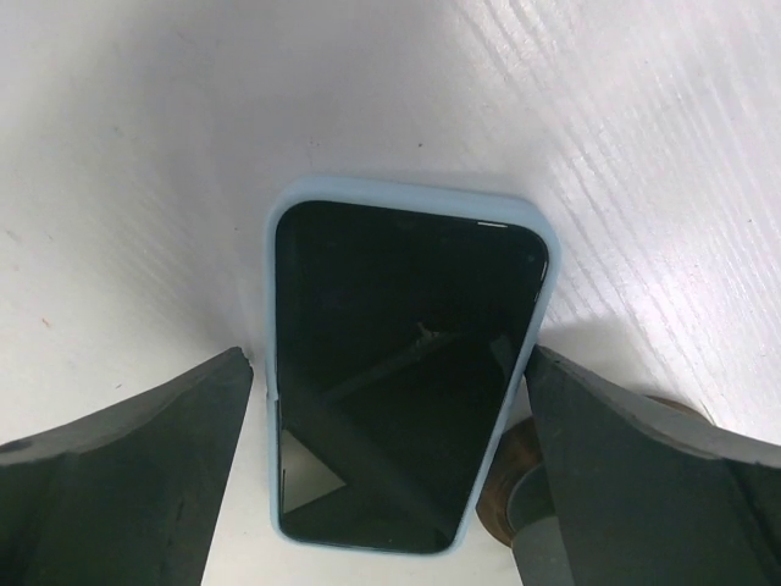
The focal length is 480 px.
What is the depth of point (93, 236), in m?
0.129
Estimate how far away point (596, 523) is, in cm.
9.7
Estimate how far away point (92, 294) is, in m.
0.139
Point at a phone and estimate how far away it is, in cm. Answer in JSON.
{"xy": [408, 298], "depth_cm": 13.0}
